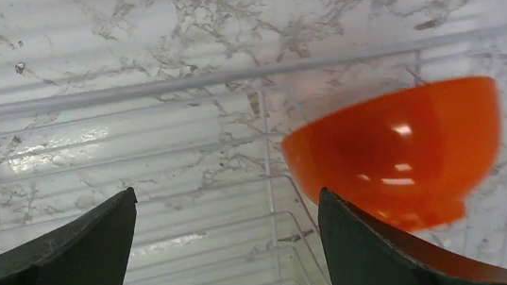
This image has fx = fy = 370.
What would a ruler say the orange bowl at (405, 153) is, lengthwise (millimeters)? 97 millimeters
